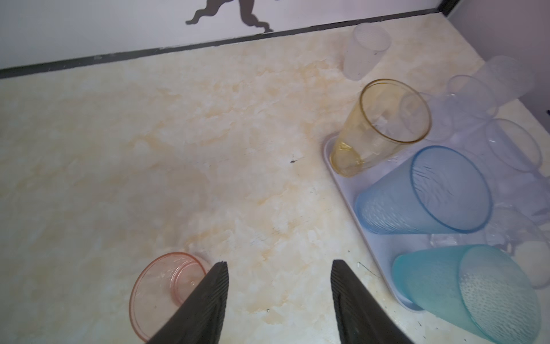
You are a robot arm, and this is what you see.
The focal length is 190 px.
- how far is it point (428, 20) to point (299, 134)
(in meters) Number only.
= 0.527
- In three-dimensional space, how far apart are point (233, 52) and point (273, 303)? (in meters) Number only.
= 0.443
- What is the distance between the camera and point (273, 303)? (in meters) Number only.
= 0.259
